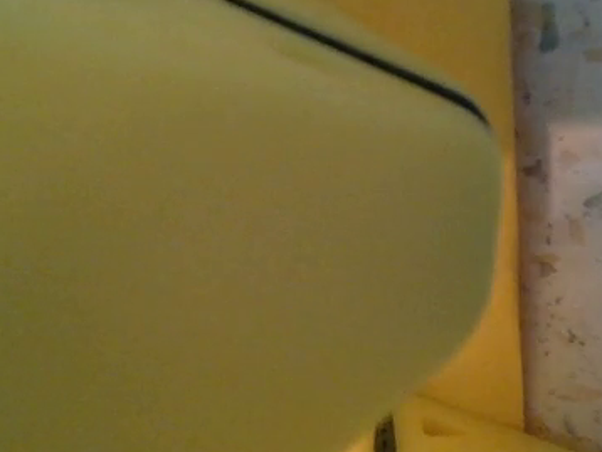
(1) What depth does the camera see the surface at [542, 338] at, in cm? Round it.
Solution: Roughly 7cm.
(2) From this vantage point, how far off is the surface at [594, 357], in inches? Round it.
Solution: Roughly 3in.
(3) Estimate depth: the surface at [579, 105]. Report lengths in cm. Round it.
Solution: Roughly 6cm.
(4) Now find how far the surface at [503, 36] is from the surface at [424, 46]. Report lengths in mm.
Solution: Roughly 9mm.
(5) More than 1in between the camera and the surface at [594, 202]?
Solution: Yes.
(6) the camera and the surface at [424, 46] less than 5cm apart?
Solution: No.
